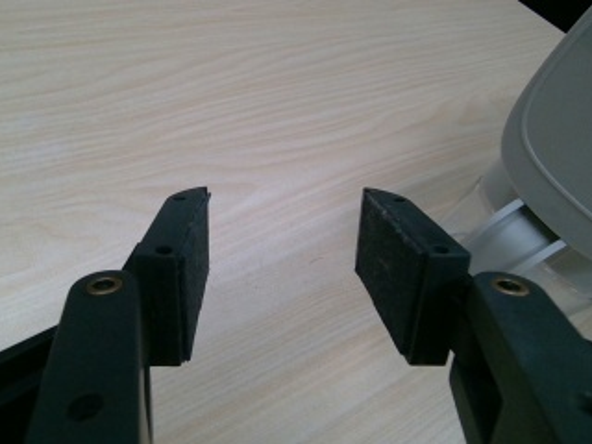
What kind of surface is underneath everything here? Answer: It is a pale surface with a wood-grain pattern.
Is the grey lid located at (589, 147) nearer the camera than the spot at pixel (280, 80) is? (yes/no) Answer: Yes
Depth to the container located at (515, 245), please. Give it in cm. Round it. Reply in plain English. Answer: Close to 16 centimetres.
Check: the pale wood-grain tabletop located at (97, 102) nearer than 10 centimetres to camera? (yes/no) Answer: No
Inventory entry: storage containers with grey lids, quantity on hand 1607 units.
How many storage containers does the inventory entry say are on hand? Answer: The entry lists 1607 units on hand.
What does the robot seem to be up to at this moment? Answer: Hovering with an open, empty gripper
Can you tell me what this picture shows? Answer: Two black gripper fingers are held open above a light wood-grain surface, with part of a grey-topped, see-through object at the right edge.
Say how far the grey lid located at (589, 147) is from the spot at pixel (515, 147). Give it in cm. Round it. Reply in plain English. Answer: Approximately 2 centimetres.
